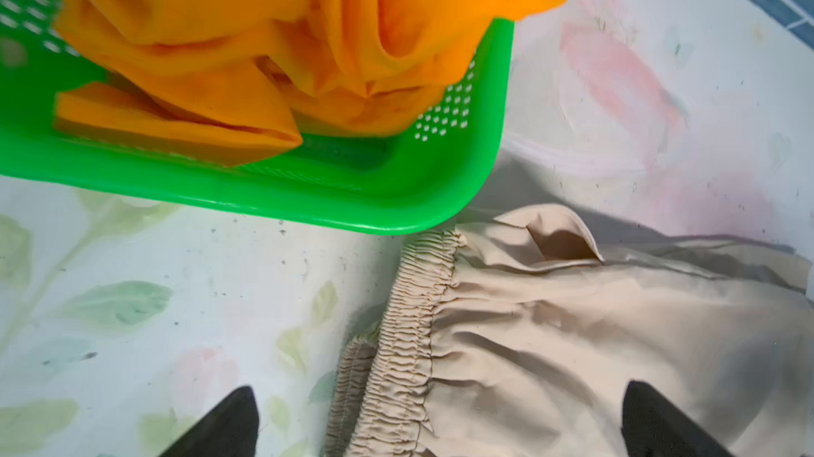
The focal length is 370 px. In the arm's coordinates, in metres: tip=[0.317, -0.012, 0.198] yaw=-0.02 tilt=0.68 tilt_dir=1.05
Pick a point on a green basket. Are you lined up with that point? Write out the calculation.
Green basket: at (380, 199)
Where the gripper would land if lowered straight down: (339, 289)
Error right in the picture ≈ 0.009 m
Error up in the picture ≈ 0.054 m
Picture right, in the arm's axes = (cos(yaw), sin(yaw)) = (cos(-0.02), sin(-0.02)) = (1.000, -0.020)
Picture up, in the arm's axes = (-sin(yaw), cos(yaw)) = (0.020, 1.000)
Move = error right × picture right + error up × picture up = 0.009 × (1.000, -0.020) + 0.054 × (0.020, 1.000) = (0.010, 0.054) m
New position = tip + move = (0.317, -0.012) + (0.010, 0.054) = (0.327, 0.042) m
Length of the move = √(0.010² + 0.054²) = 0.055 m
Lined up (within 0.02 m)? 0.055 ≥ 0.02, so no
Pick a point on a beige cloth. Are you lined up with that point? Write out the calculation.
Beige cloth: at (480, 388)
Where the gripper would land if lowered straight down: (339, 289)
Error right in the picture ≈ 0.082 m
Error up in the picture ≈ -0.055 m
Picture right, in the arm's axes = (cos(yaw), sin(yaw)) = (cos(-0.02), sin(-0.02)) = (1.000, -0.020)
Picture up, in the arm's axes = (-sin(yaw), cos(yaw)) = (0.020, 1.000)
Move = error right × picture right + error up × picture up = 0.082 × (1.000, -0.020) + (-0.055) × (0.020, 1.000) = (0.081, -0.057) m
New position = tip + move = (0.317, -0.012) + (0.081, -0.057) = (0.398, -0.069) m
Length of the move = √(0.081² + (-0.057)²) = 0.099 m
Lined up (within 0.02 m)? 0.099 ≥ 0.02, so no
